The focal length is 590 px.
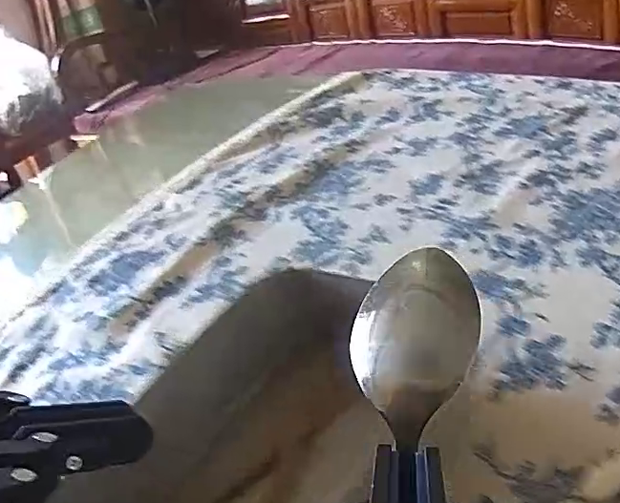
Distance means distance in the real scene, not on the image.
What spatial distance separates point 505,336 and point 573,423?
72mm

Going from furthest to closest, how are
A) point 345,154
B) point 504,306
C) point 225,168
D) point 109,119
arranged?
point 109,119, point 225,168, point 345,154, point 504,306

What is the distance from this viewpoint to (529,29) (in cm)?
122.7

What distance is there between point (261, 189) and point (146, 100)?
113.4 centimetres

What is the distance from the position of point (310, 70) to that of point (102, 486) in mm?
1228

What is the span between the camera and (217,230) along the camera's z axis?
1.619 feet

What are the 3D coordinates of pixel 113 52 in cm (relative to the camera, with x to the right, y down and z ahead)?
(-65.3, -65.4, 177.2)

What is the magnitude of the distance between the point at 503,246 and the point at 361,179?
17.4cm

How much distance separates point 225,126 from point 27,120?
4.334 feet

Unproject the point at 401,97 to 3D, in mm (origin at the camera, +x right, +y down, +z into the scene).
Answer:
(104, -184, 679)

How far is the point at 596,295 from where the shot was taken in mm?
310

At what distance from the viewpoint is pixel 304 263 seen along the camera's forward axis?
42.3 centimetres

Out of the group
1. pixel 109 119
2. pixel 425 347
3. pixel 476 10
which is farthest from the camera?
pixel 109 119

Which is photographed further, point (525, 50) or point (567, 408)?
point (525, 50)

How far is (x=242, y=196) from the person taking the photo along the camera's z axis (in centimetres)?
54.5

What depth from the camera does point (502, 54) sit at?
112.8 cm

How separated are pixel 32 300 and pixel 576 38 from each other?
1190 millimetres

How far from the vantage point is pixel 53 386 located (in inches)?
15.08

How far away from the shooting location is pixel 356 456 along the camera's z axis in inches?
10.40

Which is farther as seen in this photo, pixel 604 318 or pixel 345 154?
pixel 345 154

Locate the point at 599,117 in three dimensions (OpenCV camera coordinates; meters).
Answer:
(0.275, -0.138, 0.514)

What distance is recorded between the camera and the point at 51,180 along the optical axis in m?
0.820

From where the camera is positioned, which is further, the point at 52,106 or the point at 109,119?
the point at 52,106
